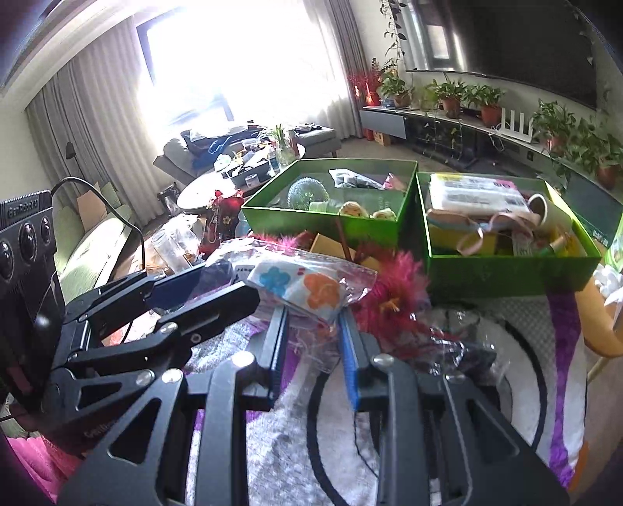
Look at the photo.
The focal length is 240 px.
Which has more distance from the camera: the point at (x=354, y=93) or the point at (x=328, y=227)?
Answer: point at (x=354, y=93)
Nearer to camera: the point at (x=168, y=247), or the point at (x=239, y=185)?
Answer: point at (x=168, y=247)
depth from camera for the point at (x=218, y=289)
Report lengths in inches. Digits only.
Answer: 5.2
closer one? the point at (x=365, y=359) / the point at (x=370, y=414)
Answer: point at (x=365, y=359)
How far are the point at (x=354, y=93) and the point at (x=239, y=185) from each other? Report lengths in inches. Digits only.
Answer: 76.2
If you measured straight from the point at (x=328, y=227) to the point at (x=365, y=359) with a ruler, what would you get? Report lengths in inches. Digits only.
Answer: 10.2
